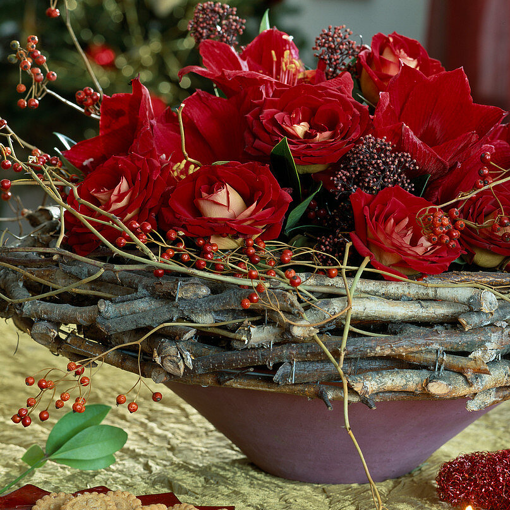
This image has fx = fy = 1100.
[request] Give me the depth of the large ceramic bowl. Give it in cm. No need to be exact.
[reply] 77 centimeters
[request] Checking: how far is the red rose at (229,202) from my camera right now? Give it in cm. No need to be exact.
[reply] 70 centimeters
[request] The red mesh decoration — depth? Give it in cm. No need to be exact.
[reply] 79 centimeters
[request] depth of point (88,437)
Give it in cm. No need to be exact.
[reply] 76 centimeters
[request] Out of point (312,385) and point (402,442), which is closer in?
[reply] point (312,385)
